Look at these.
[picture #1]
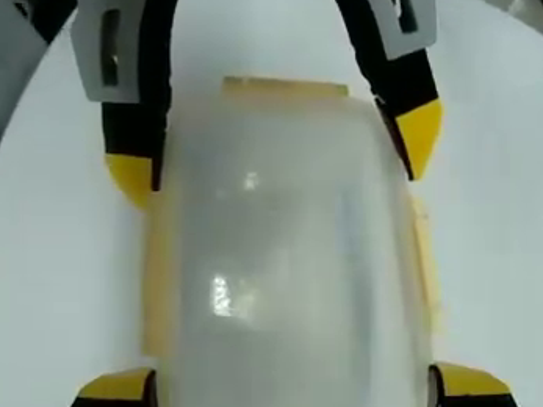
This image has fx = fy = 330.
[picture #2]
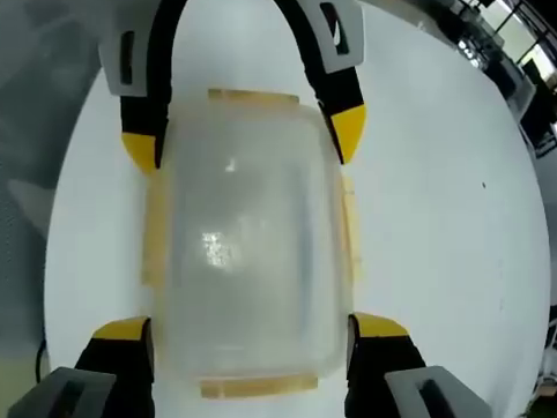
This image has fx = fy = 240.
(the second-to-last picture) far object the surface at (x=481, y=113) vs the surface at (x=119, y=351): surface at (x=481, y=113)
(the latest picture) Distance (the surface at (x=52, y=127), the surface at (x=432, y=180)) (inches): 19.5
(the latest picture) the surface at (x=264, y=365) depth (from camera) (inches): 6.3
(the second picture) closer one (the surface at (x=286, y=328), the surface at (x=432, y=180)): surface at (x=286, y=328)
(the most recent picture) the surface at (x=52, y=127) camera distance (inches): 7.7
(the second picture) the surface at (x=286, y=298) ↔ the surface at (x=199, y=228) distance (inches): 3.3
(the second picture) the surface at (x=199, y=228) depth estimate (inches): 6.8
